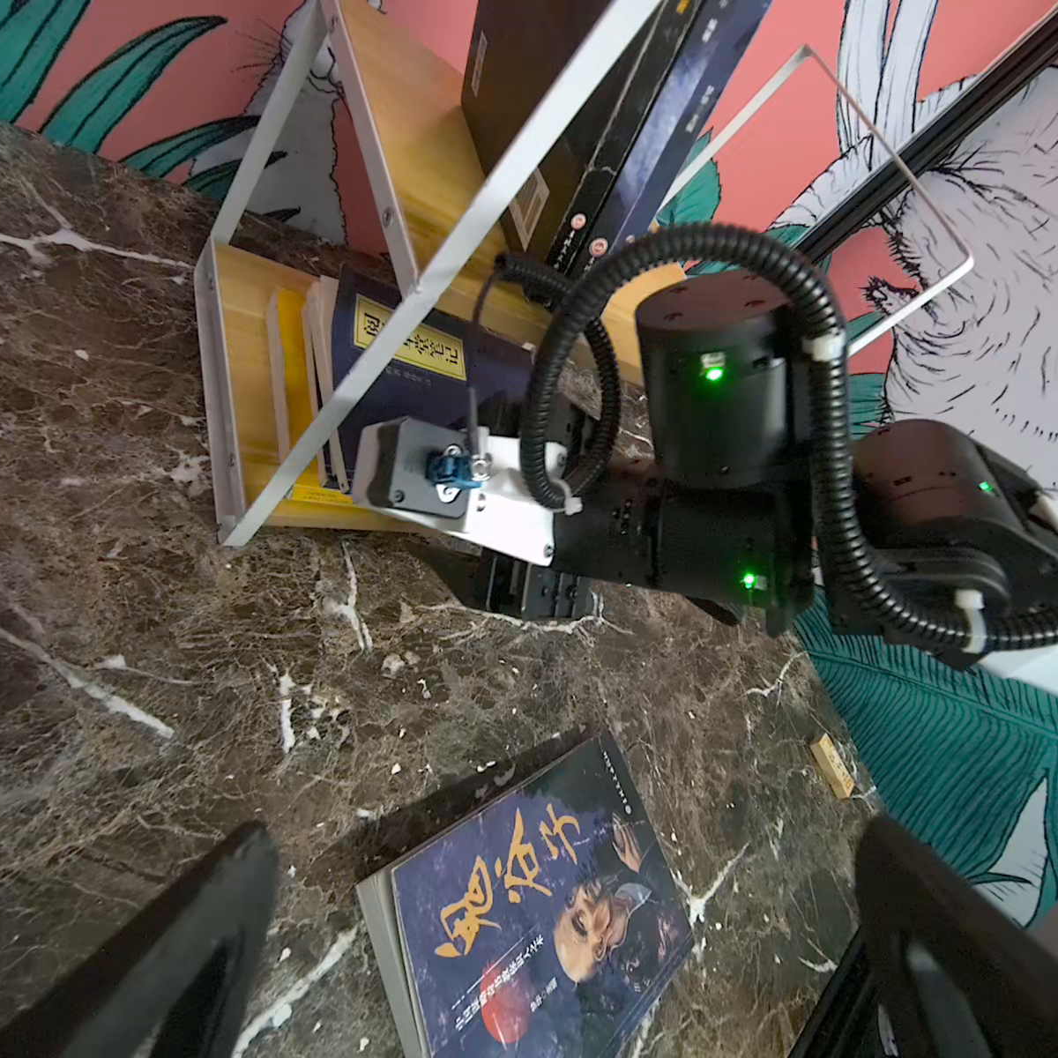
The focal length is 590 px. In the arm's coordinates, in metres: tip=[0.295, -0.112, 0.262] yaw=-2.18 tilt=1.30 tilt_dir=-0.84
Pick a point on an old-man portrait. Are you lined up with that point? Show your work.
Old-man portrait: at (595, 925)
Going straight down, the gripper lands at: (151, 1012)
Offset right in the picture ≈ 0.227 m
Offset up in the picture ≈ 0.049 m
Picture right, in the arm's axes = (cos(yaw), sin(yaw)) = (cos(-2.18), sin(-2.18)) = (-0.572, -0.820)
Picture up, in the arm's axes = (-sin(yaw), cos(yaw)) = (0.820, -0.572)
Move = offset right × picture right + offset up × picture up = 0.227 × (-0.572, -0.820) + 0.049 × (0.820, -0.572) = (-0.090, -0.214) m
Target = tip + move = (0.295, -0.112) + (-0.090, -0.214) = (0.205, -0.326) m
Distance to move = √((-0.090)² + (-0.214)²) = 0.232 m
Lined up (within 0.02 m)? 0.232 ≥ 0.02, so no
